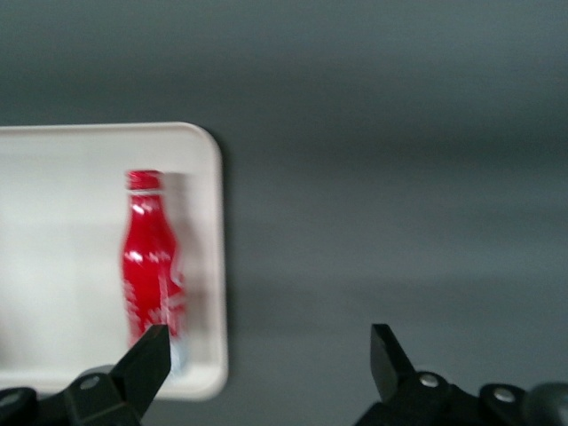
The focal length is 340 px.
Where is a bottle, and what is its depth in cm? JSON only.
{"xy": [153, 274], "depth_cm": 30.5}
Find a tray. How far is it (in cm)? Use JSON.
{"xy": [64, 201], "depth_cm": 33.8}
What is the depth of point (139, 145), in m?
0.328
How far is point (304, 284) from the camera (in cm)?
33.3
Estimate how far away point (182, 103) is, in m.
0.323
